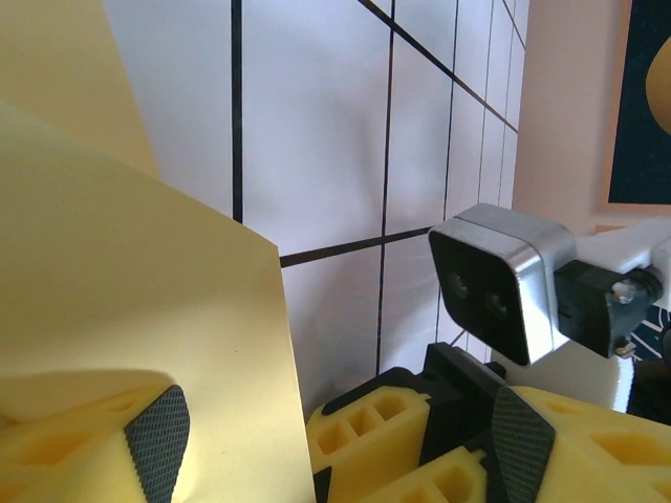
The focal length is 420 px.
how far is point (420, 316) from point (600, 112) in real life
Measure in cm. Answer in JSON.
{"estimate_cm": 45.8}

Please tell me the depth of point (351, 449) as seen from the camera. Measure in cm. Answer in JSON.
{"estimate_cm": 13.5}

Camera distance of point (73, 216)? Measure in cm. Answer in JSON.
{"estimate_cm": 7.3}

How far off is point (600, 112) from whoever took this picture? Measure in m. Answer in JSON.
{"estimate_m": 0.538}

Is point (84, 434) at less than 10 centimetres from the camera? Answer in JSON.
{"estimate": true}

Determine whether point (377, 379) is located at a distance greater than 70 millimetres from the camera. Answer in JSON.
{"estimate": true}

